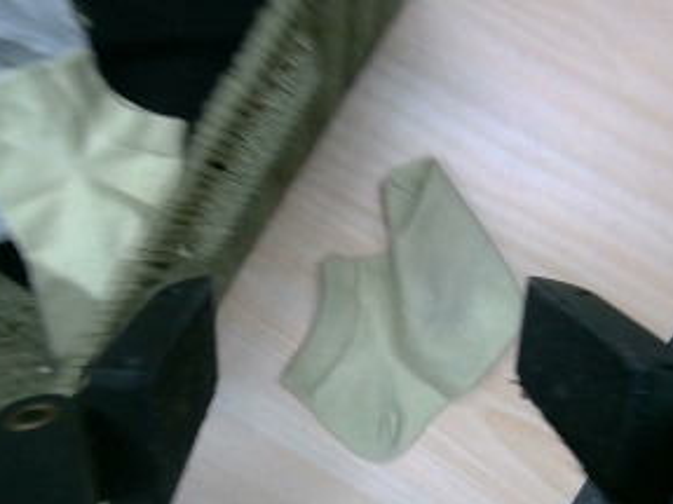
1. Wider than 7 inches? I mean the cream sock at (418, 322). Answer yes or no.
No.
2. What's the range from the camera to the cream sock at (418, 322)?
9.6 inches.
